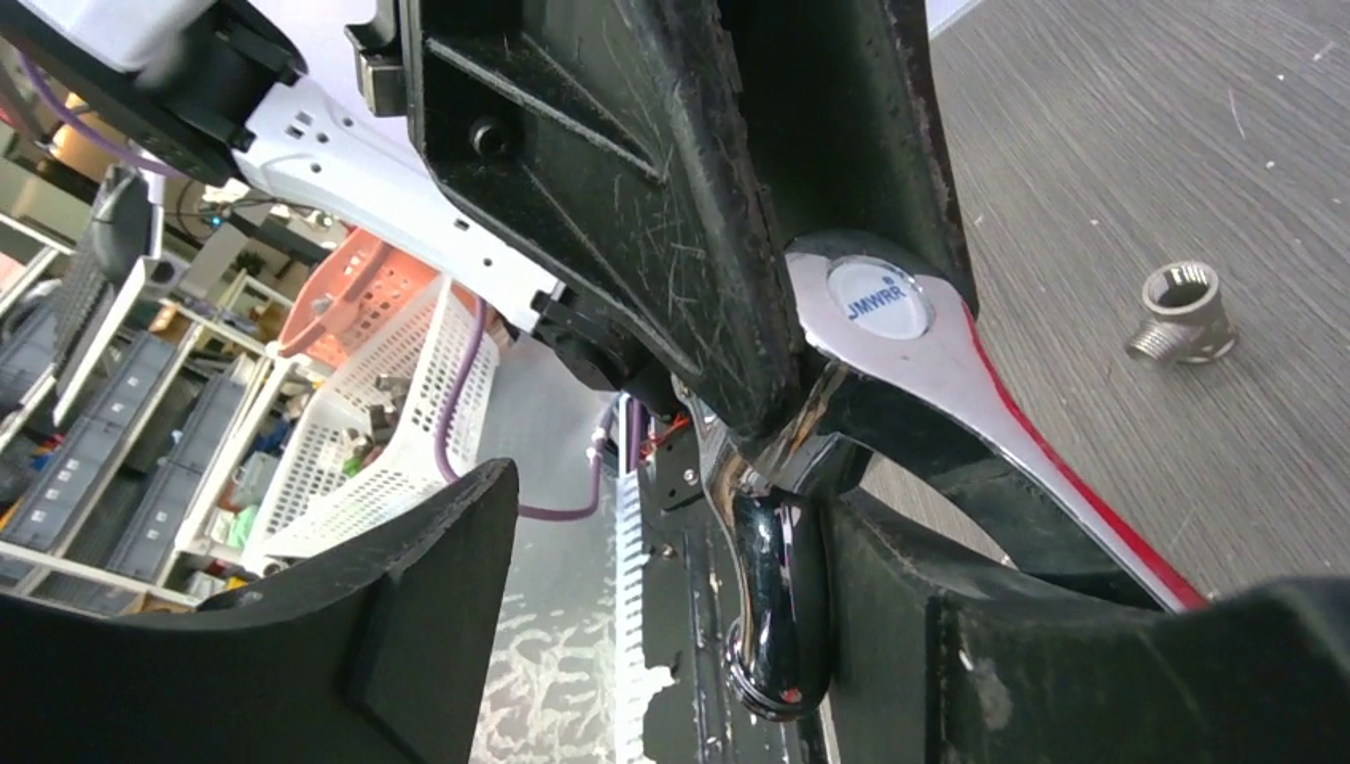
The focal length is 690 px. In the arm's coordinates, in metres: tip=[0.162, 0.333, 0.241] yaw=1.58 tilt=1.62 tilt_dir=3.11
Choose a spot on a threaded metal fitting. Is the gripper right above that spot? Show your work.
Threaded metal fitting: pixel (1188, 333)
Spot straight below the gripper: (1016, 727)
Error right in the image ~ 0.125 m
Error up in the image ~ 0.120 m
Image right, in the arm's axes = (cos(yaw), sin(yaw)) = (cos(1.58), sin(1.58)) = (-0.009, 1.000)
Image up, in the arm's axes = (-sin(yaw), cos(yaw)) = (-1.000, -0.009)
Move = error right * image right + error up * image up = 0.125 * (-0.009, 1.000) + 0.120 * (-1.000, -0.009) = (-0.121, 0.124) m
Goal = tip + move = (0.162, 0.333) + (-0.121, 0.124) = (0.041, 0.457) m
Length of the move = sqrt((-0.121)**2 + 0.124**2) = 0.173 m
Lined up (within 0.02 m)? 0.173 >= 0.02, so no
